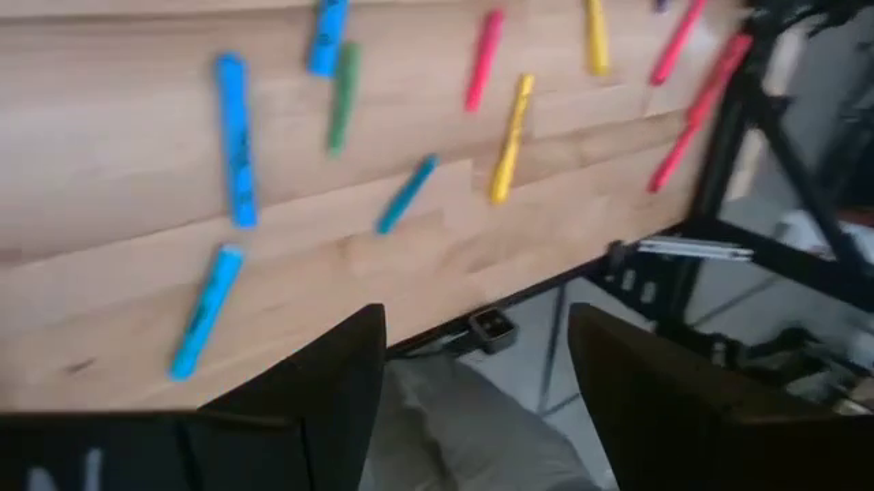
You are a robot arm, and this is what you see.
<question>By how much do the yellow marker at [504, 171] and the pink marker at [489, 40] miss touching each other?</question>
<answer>0.046 m</answer>
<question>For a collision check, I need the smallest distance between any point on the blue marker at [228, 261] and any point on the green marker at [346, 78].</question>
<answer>0.105 m</answer>
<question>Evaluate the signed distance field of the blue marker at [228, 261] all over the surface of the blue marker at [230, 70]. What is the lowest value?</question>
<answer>0.016 m</answer>
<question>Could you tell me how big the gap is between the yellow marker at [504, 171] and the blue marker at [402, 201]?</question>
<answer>0.076 m</answer>
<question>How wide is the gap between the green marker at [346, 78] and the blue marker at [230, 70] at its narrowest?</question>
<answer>0.061 m</answer>
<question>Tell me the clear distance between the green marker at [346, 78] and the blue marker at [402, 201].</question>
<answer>0.073 m</answer>
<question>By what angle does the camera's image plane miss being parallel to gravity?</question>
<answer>48°</answer>
